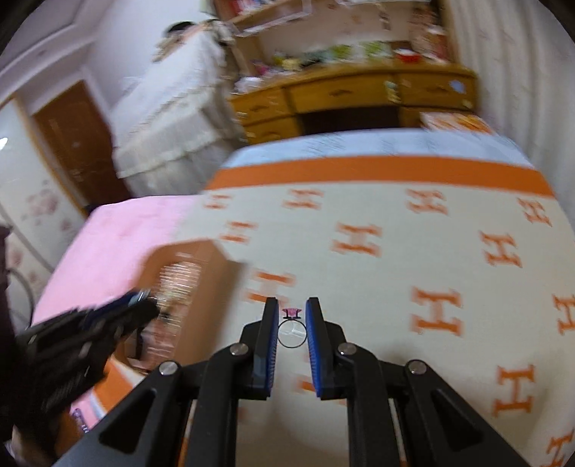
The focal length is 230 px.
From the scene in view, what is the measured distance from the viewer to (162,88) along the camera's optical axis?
118.6 centimetres

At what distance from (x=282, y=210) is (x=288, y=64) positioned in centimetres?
126.4

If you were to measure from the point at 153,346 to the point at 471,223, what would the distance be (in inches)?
14.96

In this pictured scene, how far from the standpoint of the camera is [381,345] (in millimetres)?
167

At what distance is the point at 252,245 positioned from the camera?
12.05 inches

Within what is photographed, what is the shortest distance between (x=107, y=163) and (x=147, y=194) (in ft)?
4.710

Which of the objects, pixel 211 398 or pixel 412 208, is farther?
pixel 412 208

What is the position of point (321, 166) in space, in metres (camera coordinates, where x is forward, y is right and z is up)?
(0.388, 0.058, 0.117)

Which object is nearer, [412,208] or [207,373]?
[207,373]

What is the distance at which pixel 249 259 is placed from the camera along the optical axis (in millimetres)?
289

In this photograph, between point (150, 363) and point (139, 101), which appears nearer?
point (150, 363)

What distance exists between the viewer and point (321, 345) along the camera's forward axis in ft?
0.266

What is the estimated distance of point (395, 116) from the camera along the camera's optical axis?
85.9 cm

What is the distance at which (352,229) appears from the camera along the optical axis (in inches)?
10.49

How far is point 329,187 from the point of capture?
339 millimetres

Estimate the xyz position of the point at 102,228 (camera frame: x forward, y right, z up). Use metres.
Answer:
(1.044, -1.085, 0.042)

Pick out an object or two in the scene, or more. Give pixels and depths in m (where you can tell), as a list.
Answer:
- pink stone (292, 313)
- wooden desk (351, 92): 0.829 m
- box (184, 282): 0.298 m

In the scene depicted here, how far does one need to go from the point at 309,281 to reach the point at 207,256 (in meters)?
0.118
